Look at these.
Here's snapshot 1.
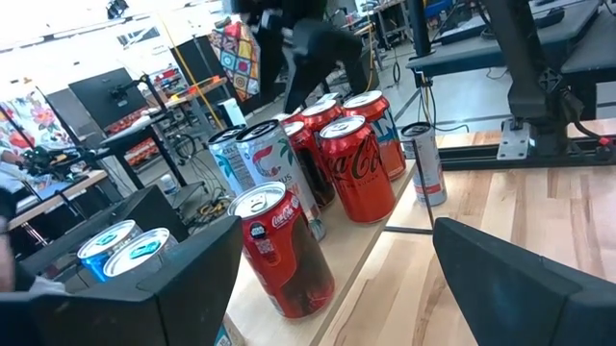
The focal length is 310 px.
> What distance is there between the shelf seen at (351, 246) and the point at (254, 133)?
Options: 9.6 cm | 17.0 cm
17.0 cm
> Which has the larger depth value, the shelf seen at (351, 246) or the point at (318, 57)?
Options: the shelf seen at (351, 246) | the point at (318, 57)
the shelf seen at (351, 246)
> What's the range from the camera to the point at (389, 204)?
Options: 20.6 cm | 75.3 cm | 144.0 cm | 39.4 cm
39.4 cm
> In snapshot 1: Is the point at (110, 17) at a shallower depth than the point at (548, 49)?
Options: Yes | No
No
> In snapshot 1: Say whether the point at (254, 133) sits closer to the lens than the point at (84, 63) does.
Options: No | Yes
Yes
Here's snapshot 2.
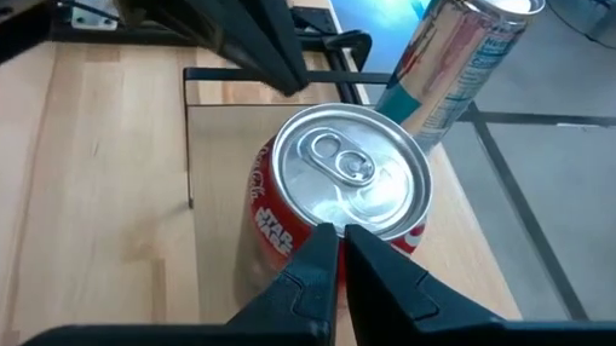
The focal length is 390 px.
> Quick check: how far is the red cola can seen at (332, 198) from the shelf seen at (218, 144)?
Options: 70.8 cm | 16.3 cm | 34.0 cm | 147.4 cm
16.3 cm
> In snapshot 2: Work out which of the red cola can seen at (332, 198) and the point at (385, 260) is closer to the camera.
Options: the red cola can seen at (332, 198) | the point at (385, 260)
the point at (385, 260)
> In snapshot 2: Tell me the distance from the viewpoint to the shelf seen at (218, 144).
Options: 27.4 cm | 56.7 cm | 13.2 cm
27.4 cm
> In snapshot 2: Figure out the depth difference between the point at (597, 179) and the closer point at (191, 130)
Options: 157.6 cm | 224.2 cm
157.6 cm
